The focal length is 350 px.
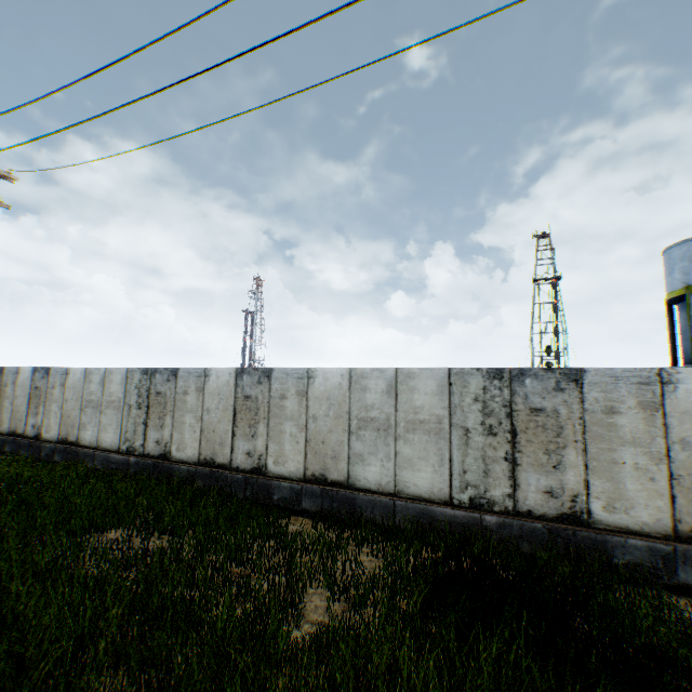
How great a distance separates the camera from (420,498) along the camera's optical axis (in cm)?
768

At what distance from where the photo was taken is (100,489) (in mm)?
9805

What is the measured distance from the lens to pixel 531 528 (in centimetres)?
673

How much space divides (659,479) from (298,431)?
24.3 ft

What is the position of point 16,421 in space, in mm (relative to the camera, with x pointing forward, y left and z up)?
(14797, 14080, -3214)

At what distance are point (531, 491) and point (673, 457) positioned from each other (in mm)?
2380

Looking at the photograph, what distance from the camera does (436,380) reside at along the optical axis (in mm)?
7855

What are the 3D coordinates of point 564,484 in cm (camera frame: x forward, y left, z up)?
(662, -419, -266)

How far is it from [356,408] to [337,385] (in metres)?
0.76

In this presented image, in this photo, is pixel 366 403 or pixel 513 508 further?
pixel 366 403

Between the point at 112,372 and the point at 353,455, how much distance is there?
9.73 metres

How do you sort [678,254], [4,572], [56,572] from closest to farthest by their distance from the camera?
[4,572], [56,572], [678,254]

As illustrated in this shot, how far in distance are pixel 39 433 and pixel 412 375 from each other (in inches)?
607

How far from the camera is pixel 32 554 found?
18.4ft

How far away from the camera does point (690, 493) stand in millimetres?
5891

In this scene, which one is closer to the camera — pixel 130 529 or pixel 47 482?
pixel 130 529

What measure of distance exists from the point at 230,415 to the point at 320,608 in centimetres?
608

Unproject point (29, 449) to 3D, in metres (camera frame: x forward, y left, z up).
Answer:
(14.06, 12.85, -4.20)

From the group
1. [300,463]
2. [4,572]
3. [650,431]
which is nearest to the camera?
[4,572]

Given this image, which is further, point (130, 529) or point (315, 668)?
point (130, 529)

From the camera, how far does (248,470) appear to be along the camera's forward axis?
9633mm

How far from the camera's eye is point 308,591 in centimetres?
557

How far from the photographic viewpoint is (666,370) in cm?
622
